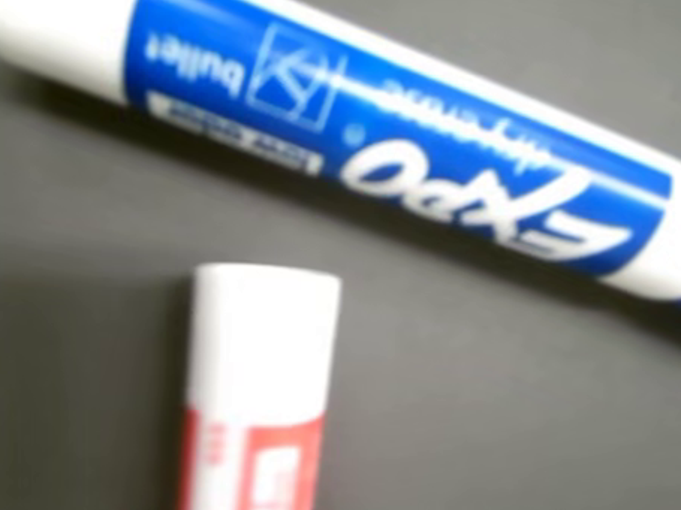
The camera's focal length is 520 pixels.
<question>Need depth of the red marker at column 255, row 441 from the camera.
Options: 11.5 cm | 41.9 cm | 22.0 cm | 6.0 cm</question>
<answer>6.0 cm</answer>
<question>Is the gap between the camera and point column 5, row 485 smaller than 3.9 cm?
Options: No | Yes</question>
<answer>No</answer>
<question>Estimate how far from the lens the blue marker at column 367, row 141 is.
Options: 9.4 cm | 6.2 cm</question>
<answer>6.2 cm</answer>
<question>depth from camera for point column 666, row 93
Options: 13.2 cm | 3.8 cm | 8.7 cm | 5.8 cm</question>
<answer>8.7 cm</answer>
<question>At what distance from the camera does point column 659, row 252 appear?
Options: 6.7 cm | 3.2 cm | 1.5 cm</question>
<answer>6.7 cm</answer>
